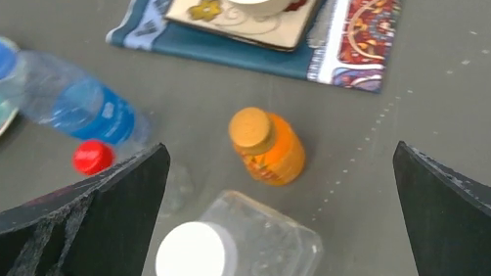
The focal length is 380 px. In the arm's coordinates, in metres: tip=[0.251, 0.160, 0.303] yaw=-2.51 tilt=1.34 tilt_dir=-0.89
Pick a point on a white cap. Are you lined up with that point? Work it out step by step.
White cap: pixel (198, 255)
Going straight down, the gripper lands at: (342, 239)
Offset right in the image ≈ -0.059 m
Offset up in the image ≈ -0.032 m
Image right, in the arm's axes = (cos(yaw), sin(yaw)) = (cos(-2.51), sin(-2.51)) = (-0.807, -0.590)
Image up, in the arm's axes = (-sin(yaw), cos(yaw)) = (0.590, -0.807)
Move = offset right × image right + offset up × image up = -0.059 × (-0.807, -0.590) + (-0.032) × (0.590, -0.807) = (0.029, 0.061) m
New position = tip + move = (0.251, 0.160) + (0.029, 0.061) = (0.280, 0.221) m
Length of the move = √(0.029² + 0.061²) = 0.068 m
Lined up (within 0.02 m)? 0.068 ≥ 0.02, so no
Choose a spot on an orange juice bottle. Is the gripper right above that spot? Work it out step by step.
Orange juice bottle: pixel (269, 148)
Going straight down, the gripper lands at: (342, 239)
Offset right in the image ≈ -0.055 m
Offset up in the image ≈ 0.070 m
Image right, in the arm's axes = (cos(yaw), sin(yaw)) = (cos(-2.51), sin(-2.51)) = (-0.807, -0.590)
Image up, in the arm's axes = (-sin(yaw), cos(yaw)) = (0.590, -0.807)
Move = offset right × image right + offset up × image up = -0.055 × (-0.807, -0.590) + 0.070 × (0.590, -0.807) = (0.086, -0.024) m
New position = tip + move = (0.251, 0.160) + (0.086, -0.024) = (0.337, 0.136) m
Length of the move = √(0.086² + (-0.024)²) = 0.089 m
Lined up (within 0.02 m)? 0.089 ≥ 0.02, so no
